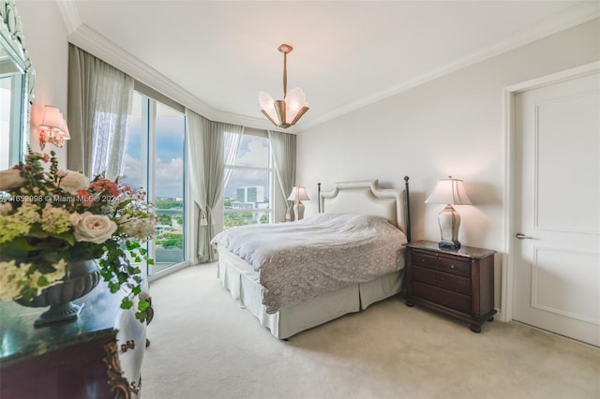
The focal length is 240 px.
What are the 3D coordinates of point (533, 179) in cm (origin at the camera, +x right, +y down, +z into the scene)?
(234, -20, 243)

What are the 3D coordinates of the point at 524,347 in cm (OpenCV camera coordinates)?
(195, 128, 211)

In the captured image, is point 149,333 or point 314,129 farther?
point 314,129

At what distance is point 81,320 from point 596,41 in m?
3.93

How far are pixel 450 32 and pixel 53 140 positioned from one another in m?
3.56

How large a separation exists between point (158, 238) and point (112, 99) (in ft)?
6.84

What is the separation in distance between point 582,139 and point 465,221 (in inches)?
47.5

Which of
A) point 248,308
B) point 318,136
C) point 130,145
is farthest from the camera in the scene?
point 318,136

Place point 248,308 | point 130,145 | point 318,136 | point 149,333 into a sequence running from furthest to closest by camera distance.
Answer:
point 318,136
point 130,145
point 248,308
point 149,333

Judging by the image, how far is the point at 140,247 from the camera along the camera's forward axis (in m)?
1.06

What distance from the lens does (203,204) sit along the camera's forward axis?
4543mm

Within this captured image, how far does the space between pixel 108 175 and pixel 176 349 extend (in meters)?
2.02

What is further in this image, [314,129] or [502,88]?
[314,129]

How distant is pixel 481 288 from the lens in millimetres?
2389

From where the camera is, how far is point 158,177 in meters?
3.90

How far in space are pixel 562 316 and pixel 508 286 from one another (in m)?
0.42

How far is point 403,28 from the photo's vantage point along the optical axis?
2338 mm

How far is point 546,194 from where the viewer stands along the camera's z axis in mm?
2361

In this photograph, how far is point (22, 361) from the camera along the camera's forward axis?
0.67 m

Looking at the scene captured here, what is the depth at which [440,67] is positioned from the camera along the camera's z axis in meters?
3.02

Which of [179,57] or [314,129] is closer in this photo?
[179,57]

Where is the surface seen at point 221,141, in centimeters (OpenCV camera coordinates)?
(-156, -115, 484)

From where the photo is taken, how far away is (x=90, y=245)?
85 cm
